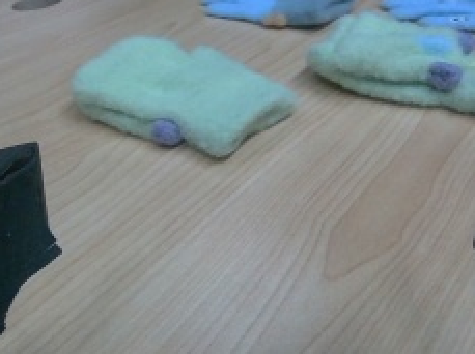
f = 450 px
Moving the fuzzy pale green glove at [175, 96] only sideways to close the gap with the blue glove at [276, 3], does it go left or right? Right.
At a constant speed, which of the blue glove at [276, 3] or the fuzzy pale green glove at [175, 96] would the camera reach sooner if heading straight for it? The fuzzy pale green glove.
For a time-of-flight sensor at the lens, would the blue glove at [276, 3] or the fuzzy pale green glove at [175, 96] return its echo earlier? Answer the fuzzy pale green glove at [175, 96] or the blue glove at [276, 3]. The fuzzy pale green glove.
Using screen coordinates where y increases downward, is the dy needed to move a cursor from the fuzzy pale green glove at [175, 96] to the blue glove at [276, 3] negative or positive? Negative.
